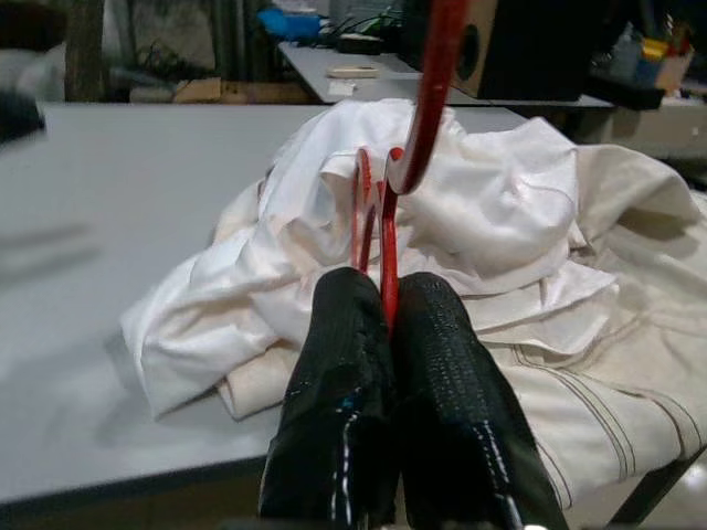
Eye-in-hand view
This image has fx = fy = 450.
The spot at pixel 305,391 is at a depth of 6 cm.
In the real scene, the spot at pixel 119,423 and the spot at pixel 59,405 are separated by 4 cm, point to point.
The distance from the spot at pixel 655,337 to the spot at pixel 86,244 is 45 cm.
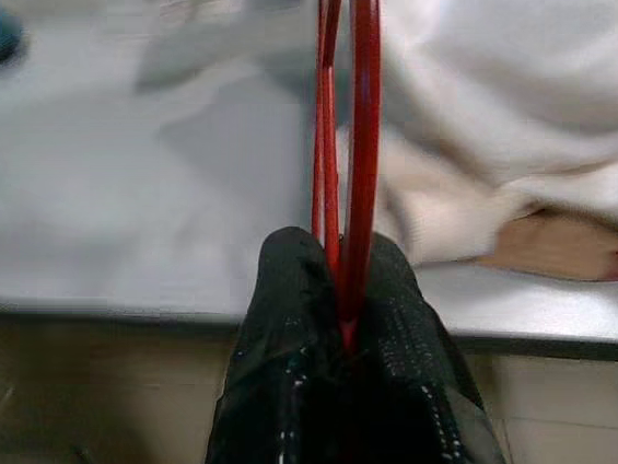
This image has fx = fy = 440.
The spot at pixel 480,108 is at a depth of 16 cm.
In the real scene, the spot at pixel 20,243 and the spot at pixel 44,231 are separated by 1 cm, point to point.
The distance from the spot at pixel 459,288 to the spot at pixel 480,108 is 7 cm.
